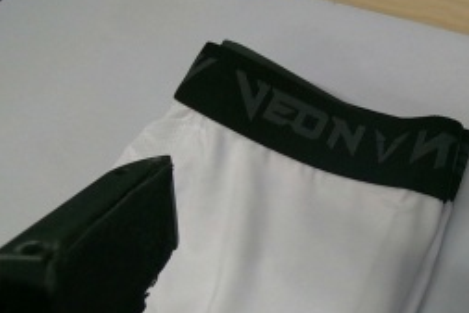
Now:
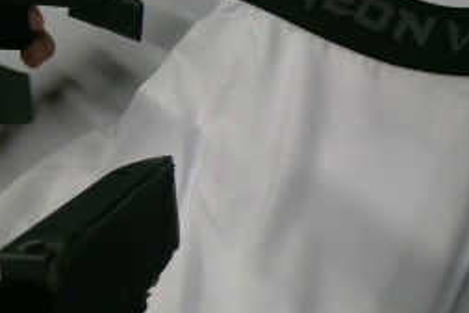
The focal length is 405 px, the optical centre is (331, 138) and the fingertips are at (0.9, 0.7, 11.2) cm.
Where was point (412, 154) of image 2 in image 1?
[343, 259]
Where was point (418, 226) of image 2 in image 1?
out of view
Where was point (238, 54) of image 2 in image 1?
[187, 158]
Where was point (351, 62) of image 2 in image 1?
[289, 168]
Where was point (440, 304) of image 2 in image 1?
out of view
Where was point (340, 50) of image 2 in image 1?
[279, 157]
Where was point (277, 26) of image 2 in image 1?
[222, 134]
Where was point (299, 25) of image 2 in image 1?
[242, 133]
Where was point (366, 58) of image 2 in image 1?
[303, 165]
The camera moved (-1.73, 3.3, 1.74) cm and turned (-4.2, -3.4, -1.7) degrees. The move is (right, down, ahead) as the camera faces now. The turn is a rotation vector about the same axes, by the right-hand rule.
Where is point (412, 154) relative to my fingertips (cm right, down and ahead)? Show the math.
Match in image 1: (343, 259)
Lens distortion: small
Without the rotation = (343, 259) rotated by (4.2, 3.4, 1.7) degrees = (364, 228)
Disparity in y = 228 - 154 = 74 px
Pixels from centre = 228 - 138 = 90 px
Depth = (focal length * move down - pixels from centre * move ahead) / disparity = (405 * 3.3 - 90 * 1.74) / 74 = (1336.5 - 156.6) / 74 = 1179.9 / 74 = 15.9 cm
Right of the camera = (x - centre x) * depth / focal length = (412 - 331) * 15.9 / 405 = 3.2 cm
Down from the camera = (y - centre y) * depth / focal length = (154 - 138) * 15.9 / 405 = 0.6 cm
Offset = (right, down, depth) - fingertips = (3.2, 0.6, 15.9) - (0.9, 0.7, 11.2) = (2.3, -0.1, 4.7) cm
Is that point where the fingertips would close? no
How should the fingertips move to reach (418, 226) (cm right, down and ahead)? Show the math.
Match in image 1: out of view, so can't triangulate
Depth by eye ~ 14.6 cm
Right of the camera = (x - centre x) * depth / focal length = (418 - 331) * 14.6 / 405 = 3.1 cm
Down from the camera = (y - centre y) * depth / focal length = (226 - 138) * 14.6 / 405 = 3.2 cm
Offset = (right, down, depth) - fingertips = (3.1, 3.2, 14.6) - (0.9, 0.7, 11.2) = (2.2, 2.5, 3.4) cm
Is that point where the fingertips would close? no
